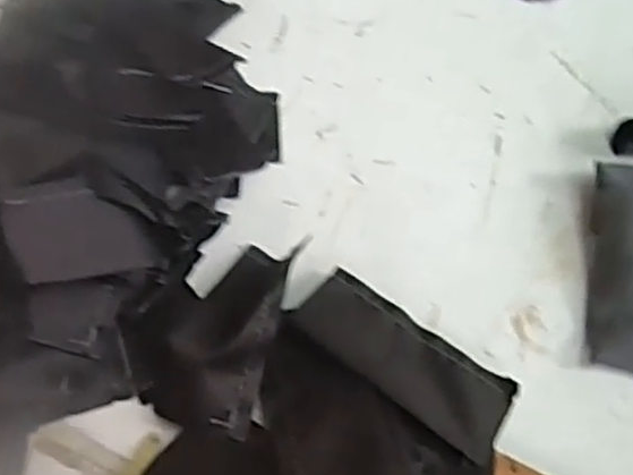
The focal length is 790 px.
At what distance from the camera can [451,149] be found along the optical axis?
1.677 feet

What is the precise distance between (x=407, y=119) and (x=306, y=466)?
0.24 metres

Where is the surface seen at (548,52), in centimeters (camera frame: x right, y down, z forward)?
(16.7, -13.3, 56.3)

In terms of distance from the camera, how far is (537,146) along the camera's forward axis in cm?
51.9

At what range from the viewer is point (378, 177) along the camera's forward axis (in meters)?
0.49

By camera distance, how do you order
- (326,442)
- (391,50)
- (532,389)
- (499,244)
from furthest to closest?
(391,50)
(499,244)
(532,389)
(326,442)

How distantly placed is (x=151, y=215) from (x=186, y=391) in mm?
91

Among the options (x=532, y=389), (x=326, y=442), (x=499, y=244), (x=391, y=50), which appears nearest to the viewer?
(x=326, y=442)

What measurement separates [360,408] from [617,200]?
198 millimetres

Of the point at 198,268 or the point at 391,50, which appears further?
the point at 391,50

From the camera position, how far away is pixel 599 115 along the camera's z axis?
53.6 centimetres

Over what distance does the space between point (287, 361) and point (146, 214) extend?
0.342 feet

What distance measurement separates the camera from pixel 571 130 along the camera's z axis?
528mm

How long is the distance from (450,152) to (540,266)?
0.09 m

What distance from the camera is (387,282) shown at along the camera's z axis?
0.46 m

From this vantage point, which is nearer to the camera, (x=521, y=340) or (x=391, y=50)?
(x=521, y=340)

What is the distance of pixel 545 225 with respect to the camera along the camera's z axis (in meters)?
0.49

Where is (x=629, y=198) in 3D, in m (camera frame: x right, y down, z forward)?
(0.181, -0.023, 0.461)

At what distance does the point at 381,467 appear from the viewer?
1.252ft

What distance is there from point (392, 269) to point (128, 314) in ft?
0.49

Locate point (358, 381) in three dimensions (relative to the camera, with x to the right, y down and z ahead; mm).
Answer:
(21, 71, 401)

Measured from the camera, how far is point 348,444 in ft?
1.26

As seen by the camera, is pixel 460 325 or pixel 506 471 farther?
pixel 460 325
